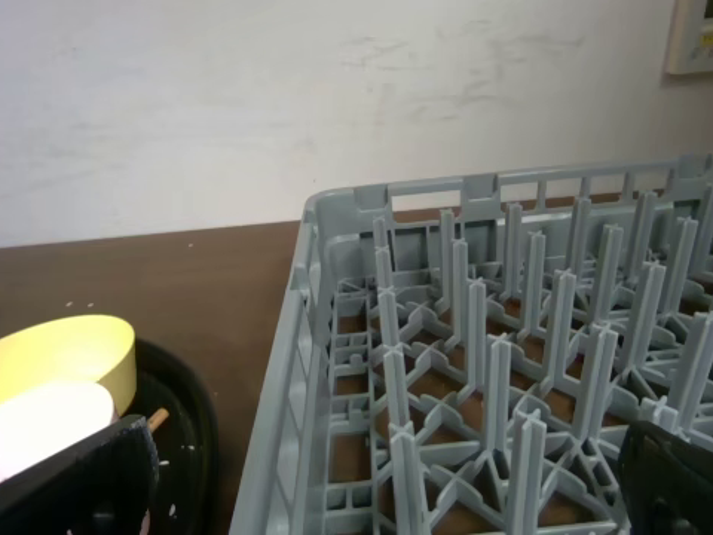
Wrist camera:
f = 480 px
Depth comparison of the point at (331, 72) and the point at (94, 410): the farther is the point at (331, 72).
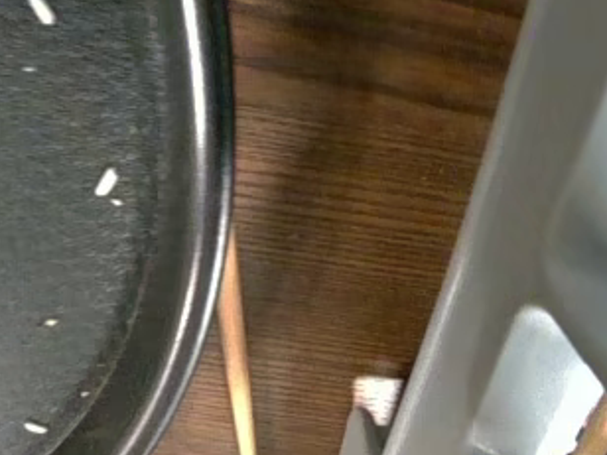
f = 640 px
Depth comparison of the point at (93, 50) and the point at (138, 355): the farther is the point at (138, 355).
